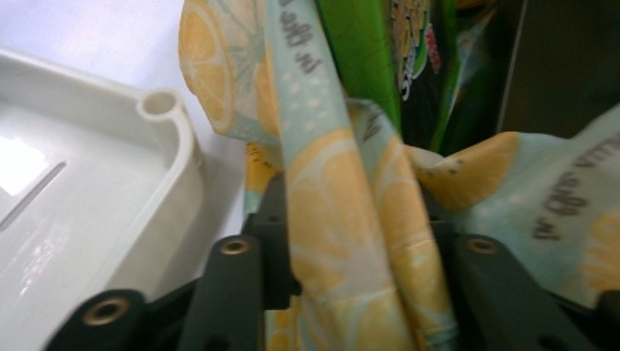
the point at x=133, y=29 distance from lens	199 millimeters
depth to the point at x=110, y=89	123 millimeters
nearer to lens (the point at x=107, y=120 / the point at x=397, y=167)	The point at x=397, y=167
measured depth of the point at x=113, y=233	130 millimeters
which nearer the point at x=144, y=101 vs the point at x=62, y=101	The point at x=144, y=101
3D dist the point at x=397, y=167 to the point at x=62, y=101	152 millimeters
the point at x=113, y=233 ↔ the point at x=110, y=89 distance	58 millimeters
